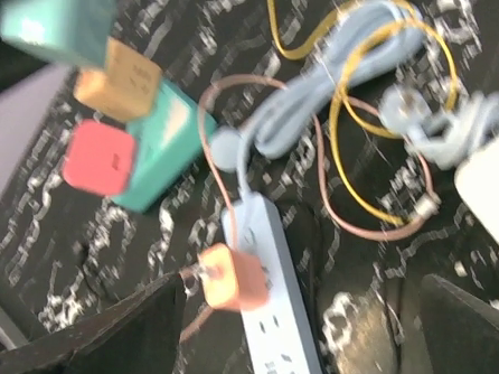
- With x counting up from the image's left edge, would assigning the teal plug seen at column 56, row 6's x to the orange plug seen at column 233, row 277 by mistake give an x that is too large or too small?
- too small
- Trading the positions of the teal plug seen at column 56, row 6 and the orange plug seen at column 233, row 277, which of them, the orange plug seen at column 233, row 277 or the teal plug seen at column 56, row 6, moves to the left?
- the orange plug
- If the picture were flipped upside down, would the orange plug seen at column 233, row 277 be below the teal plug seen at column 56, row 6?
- no
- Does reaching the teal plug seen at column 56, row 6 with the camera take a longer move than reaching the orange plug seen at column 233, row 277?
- no
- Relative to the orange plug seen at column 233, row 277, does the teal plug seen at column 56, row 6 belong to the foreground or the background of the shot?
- the foreground
